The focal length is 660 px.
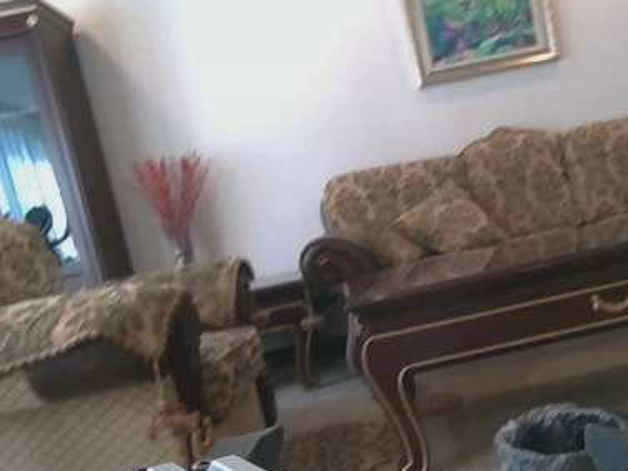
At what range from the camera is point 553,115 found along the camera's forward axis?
11.789 ft

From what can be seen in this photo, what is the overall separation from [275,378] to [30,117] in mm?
1757

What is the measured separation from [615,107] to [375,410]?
91.49 inches

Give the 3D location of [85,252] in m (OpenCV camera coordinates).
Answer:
(-1.111, 0.091, 3.417)

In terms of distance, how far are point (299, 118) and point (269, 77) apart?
0.275 meters

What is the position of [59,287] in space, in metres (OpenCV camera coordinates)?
(-0.823, 0.175, 2.263)

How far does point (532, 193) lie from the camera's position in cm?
329.7

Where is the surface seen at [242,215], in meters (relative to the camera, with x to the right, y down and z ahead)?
(-0.384, -0.104, 3.756)

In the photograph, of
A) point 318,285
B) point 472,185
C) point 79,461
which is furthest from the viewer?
point 472,185

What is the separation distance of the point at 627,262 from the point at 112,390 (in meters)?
1.248

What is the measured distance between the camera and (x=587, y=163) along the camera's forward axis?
3.272m

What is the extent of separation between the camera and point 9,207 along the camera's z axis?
3449mm

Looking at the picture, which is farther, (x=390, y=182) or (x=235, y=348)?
(x=390, y=182)

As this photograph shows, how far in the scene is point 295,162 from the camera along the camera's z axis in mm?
3727

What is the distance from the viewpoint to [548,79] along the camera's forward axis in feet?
11.787

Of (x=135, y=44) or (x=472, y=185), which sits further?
(x=135, y=44)

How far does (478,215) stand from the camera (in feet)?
10.492

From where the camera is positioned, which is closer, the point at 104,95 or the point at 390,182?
the point at 390,182

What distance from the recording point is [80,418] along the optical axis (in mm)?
1465

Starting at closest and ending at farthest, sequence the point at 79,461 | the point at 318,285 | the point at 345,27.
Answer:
the point at 79,461 < the point at 318,285 < the point at 345,27

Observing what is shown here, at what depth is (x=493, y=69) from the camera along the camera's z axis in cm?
361.2

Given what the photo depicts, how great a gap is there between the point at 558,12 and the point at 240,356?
2.814 metres

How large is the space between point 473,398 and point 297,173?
1867 millimetres
